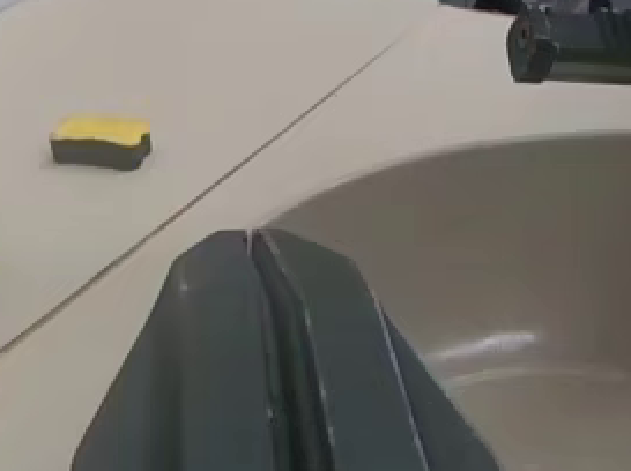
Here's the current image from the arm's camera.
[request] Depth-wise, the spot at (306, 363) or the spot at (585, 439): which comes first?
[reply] The spot at (306, 363).
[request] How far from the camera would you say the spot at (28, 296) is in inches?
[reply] Approx. 15.7 in.
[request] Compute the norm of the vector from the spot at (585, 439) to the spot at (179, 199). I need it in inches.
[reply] Approx. 12.0 in.
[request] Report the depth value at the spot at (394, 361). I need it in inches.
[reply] Approx. 2.7 in.
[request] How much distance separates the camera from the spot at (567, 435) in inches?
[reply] Approx. 8.2 in.
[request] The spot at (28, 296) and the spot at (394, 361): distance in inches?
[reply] Approx. 14.0 in.
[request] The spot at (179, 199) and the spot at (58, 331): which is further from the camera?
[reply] The spot at (179, 199).
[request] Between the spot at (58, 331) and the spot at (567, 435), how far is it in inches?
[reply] Approx. 9.4 in.
